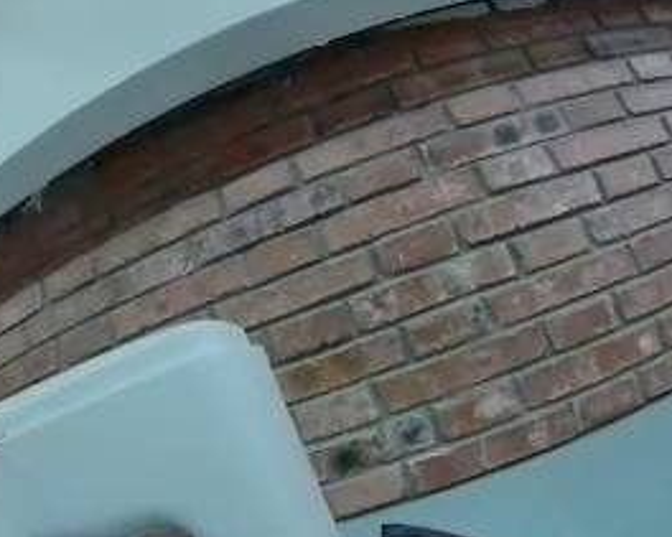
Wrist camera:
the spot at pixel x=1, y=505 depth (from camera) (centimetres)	6
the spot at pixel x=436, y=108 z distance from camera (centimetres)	57
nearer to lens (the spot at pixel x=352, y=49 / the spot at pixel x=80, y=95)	spot at pixel x=80, y=95
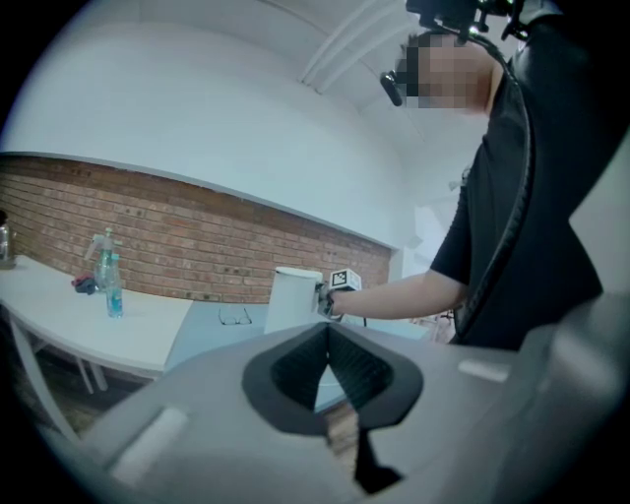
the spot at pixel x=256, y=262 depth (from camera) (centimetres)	95
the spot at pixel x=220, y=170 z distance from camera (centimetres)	69
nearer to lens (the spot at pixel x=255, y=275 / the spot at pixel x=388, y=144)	spot at pixel x=255, y=275
